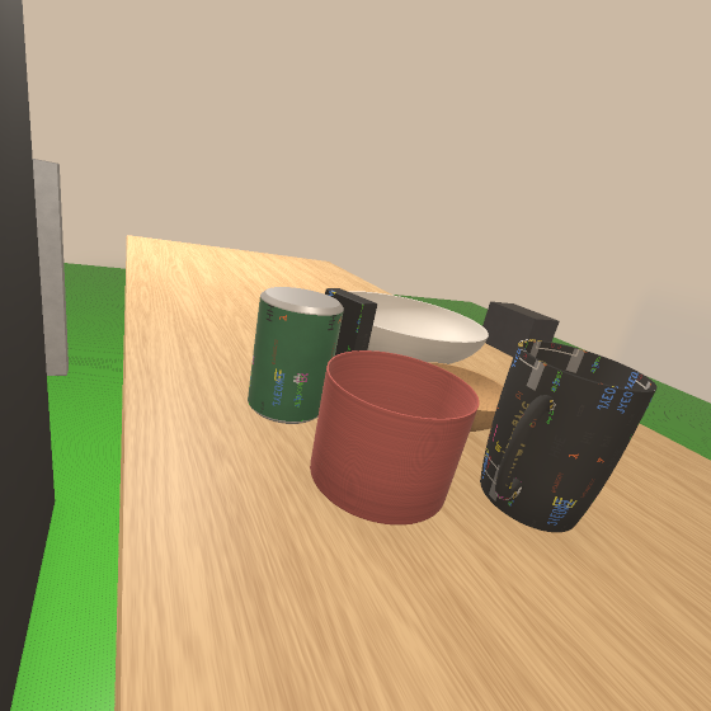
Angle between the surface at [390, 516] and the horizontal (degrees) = 89
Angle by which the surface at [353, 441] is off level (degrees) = 89
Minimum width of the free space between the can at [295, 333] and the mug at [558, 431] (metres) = 0.145
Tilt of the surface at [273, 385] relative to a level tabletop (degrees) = 90
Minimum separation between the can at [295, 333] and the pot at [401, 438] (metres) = 0.028
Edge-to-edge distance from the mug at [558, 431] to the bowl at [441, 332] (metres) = 0.154
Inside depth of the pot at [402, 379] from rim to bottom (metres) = 0.081
